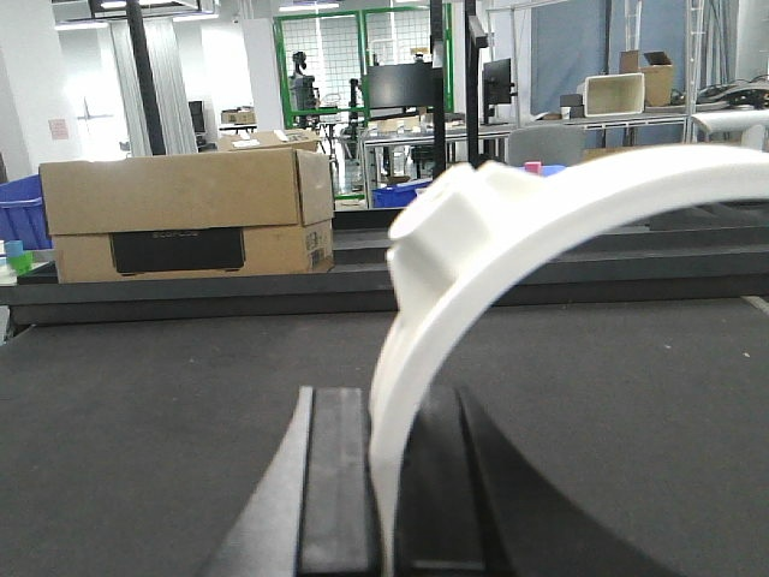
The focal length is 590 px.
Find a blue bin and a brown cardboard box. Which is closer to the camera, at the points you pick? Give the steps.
Blue bin: at (22, 219), depth ≈ 164.1 cm
Brown cardboard box: at (249, 213), depth ≈ 102.1 cm
Comparison: 102.1 < 164.1
Answer: brown cardboard box
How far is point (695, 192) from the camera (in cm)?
7.5
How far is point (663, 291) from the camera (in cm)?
96.8
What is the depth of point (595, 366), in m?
0.789
